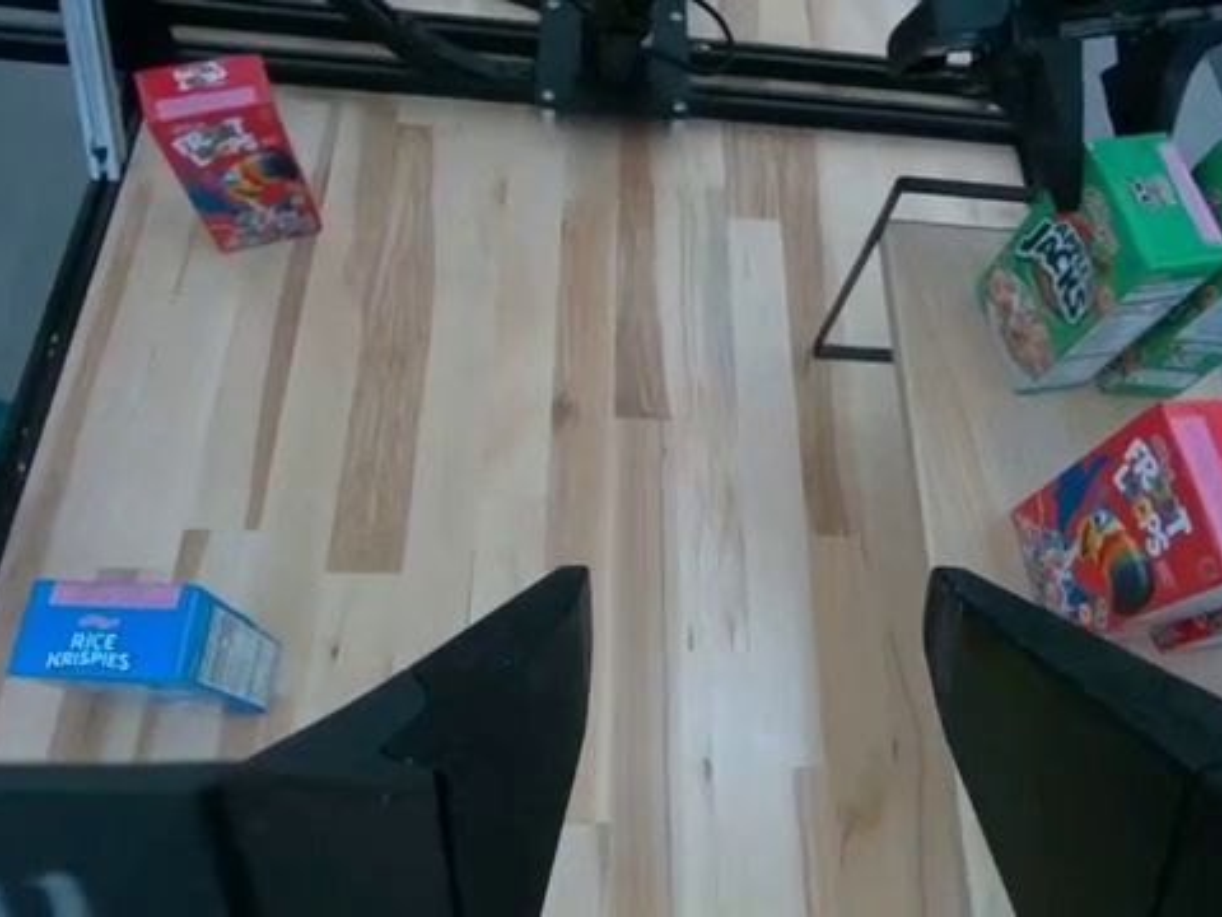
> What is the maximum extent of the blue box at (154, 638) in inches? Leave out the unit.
4.9
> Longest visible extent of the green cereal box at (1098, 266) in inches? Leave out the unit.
4.9
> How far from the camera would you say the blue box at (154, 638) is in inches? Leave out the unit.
14.4
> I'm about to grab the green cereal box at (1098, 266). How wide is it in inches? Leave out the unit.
3.2
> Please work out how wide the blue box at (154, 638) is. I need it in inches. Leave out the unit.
1.8
